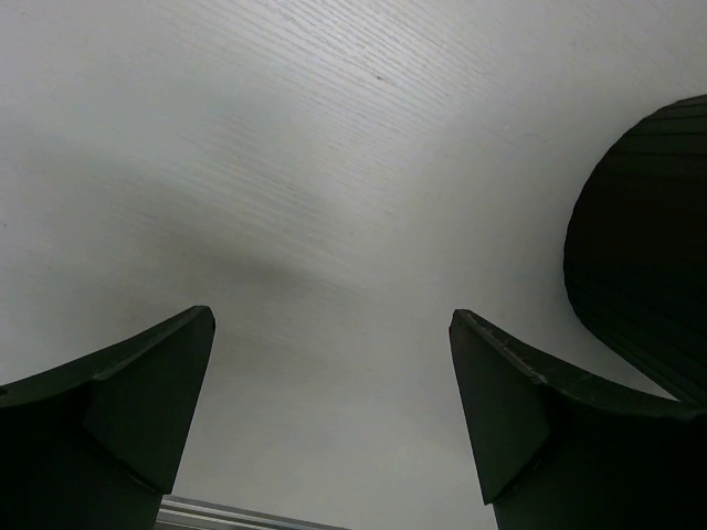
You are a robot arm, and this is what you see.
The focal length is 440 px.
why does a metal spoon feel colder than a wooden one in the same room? metal conducts heat away from your hand faster than wood does.
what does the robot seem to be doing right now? it's hard to tell, but the gripper is open and not holding anything between its fingers.
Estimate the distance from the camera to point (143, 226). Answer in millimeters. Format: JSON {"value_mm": 230}
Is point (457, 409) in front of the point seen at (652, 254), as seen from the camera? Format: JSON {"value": false}
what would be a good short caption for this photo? open gripper over a pale wood-grain surface
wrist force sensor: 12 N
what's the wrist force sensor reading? the wrist force sensor reads 12 n.
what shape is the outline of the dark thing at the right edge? rounded, with a curved edge
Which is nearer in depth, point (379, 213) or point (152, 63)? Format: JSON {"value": "point (152, 63)"}
